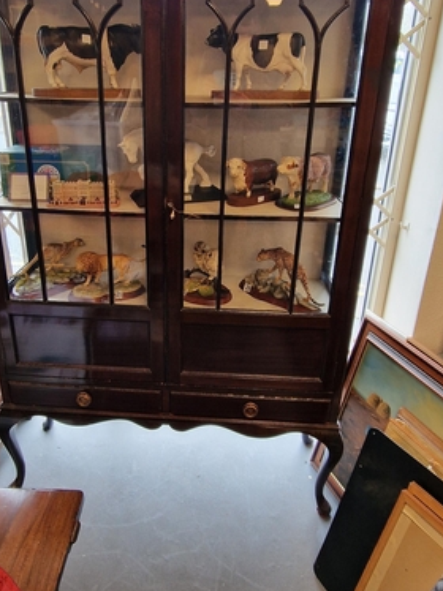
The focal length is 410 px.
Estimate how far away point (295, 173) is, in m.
1.188
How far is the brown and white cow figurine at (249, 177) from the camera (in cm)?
122.7
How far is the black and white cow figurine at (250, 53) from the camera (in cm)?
111.0
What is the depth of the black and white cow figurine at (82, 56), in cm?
112.5
